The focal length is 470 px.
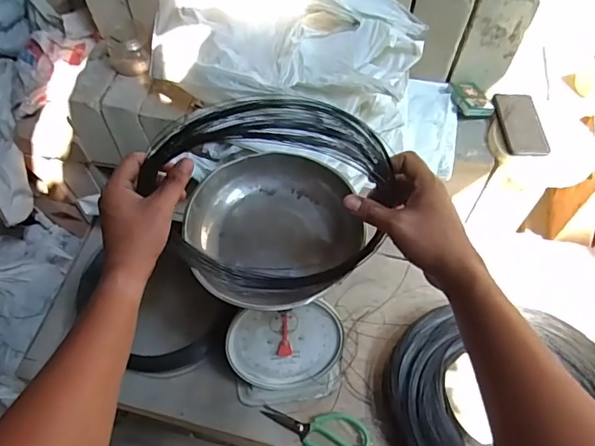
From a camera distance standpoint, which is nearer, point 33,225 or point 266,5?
point 266,5

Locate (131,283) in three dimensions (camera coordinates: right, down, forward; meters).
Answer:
(-0.163, 0.060, 0.451)

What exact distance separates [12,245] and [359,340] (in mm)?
1108

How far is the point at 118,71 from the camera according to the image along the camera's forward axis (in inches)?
42.01

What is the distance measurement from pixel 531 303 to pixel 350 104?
1.774ft

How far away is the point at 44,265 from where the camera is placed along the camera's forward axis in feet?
4.139

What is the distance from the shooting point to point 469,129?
3.220 ft

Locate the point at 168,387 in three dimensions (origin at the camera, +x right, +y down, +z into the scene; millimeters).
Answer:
(-231, 294, 814)

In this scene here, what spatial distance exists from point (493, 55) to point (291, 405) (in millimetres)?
774

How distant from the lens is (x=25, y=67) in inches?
46.20

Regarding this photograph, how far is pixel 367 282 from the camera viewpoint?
3.076ft

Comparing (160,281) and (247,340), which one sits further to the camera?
(160,281)

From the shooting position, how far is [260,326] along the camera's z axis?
0.729 meters

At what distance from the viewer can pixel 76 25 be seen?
1.149 meters

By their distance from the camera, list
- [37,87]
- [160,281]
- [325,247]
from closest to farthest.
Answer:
[325,247], [160,281], [37,87]

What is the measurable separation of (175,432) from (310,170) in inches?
37.54

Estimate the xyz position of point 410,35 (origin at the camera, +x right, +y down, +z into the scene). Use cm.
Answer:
(20.4, -34.2, 90.1)

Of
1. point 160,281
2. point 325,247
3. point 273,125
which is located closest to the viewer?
point 273,125

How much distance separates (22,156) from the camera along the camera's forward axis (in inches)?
46.65

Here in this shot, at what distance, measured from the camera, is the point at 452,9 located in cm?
92.0

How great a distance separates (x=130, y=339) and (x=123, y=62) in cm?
82.5

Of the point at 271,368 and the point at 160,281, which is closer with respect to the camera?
the point at 271,368

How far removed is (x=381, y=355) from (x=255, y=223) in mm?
345
